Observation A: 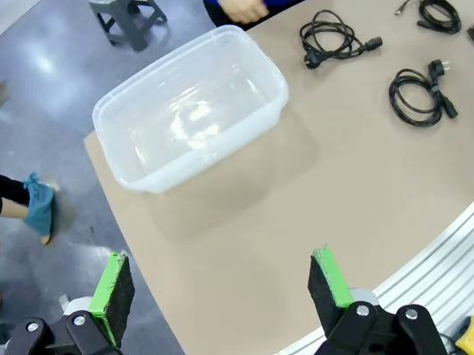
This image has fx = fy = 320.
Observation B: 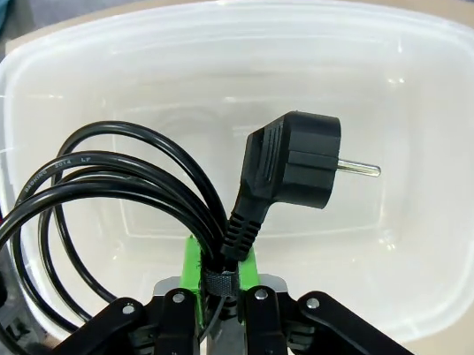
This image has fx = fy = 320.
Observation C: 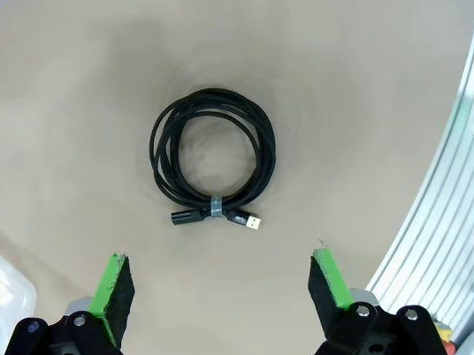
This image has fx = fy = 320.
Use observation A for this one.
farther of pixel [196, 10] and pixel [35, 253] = Pixel [196, 10]
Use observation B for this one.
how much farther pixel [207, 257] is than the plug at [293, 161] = 3 cm
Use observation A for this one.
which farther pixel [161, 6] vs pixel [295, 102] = Pixel [161, 6]
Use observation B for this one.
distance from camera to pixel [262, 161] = 11 cm
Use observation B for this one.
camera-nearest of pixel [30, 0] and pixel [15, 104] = Pixel [15, 104]
